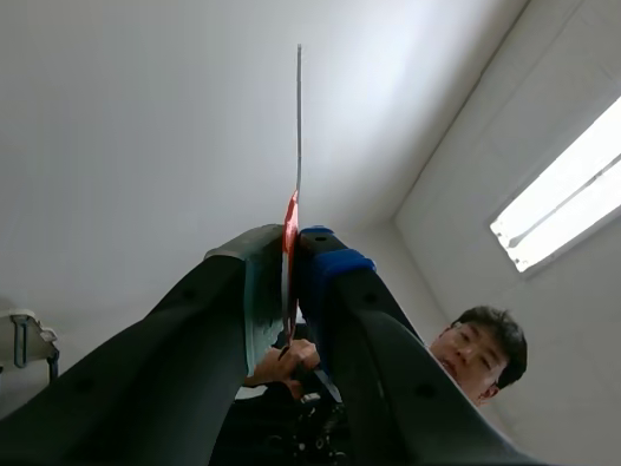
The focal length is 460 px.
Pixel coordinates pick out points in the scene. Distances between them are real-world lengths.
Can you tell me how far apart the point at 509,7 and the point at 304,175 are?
1.03 meters

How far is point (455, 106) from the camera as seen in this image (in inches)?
81.61

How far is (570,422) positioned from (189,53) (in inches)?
87.56

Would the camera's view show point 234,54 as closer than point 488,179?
Yes

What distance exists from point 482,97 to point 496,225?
60.3 cm

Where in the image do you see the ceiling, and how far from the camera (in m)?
(129, 66), 1.221 m

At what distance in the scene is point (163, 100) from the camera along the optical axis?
1365 millimetres

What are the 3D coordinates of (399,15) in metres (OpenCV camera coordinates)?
(0.284, -0.691, 1.442)

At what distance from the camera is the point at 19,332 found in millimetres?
2045

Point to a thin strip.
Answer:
(299, 116)

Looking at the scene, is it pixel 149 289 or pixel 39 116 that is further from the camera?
pixel 149 289

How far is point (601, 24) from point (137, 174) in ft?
5.32

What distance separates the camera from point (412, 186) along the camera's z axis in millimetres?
2643

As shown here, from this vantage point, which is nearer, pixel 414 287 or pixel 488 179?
pixel 488 179

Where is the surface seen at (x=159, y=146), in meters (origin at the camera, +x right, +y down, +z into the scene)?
(-0.485, -0.279, 1.518)

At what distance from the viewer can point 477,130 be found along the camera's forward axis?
2.08 m

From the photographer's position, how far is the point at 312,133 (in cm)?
179.3

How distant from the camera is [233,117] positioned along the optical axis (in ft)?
5.04

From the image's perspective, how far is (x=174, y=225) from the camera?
194.1 cm
